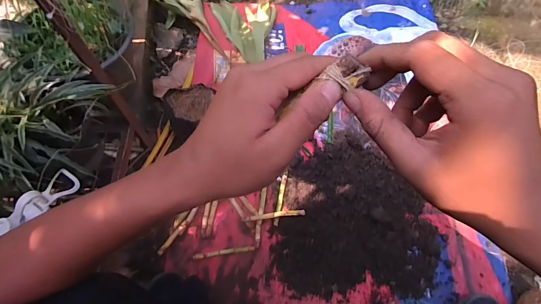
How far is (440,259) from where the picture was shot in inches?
27.30

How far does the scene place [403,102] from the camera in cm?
23.8

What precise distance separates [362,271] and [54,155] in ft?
2.07

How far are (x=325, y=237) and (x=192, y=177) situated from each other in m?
0.53

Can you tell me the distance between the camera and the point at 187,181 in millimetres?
220

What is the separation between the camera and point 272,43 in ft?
3.30

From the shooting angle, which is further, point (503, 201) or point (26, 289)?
point (26, 289)

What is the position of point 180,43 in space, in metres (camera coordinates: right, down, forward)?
(-0.284, -0.343, 0.987)

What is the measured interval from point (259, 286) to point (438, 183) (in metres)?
0.57

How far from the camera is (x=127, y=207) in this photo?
8.83 inches

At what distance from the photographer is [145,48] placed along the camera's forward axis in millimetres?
941

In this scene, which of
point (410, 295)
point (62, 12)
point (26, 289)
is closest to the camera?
point (26, 289)

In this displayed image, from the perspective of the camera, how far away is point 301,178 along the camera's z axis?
77.4 centimetres

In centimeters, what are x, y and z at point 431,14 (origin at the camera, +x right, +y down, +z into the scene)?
(48.7, -41.9, 96.7)

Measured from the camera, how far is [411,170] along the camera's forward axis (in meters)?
0.20

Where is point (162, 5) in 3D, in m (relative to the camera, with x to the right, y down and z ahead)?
(-0.357, -0.487, 1.039)

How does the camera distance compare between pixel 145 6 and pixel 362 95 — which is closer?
pixel 362 95

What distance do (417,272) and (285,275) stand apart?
277 mm

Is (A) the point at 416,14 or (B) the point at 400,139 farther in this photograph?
(A) the point at 416,14

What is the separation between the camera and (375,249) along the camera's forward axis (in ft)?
2.26

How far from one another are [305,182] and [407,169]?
569mm

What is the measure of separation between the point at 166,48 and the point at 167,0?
0.740 ft

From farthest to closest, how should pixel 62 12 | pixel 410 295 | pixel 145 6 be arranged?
pixel 145 6, pixel 410 295, pixel 62 12
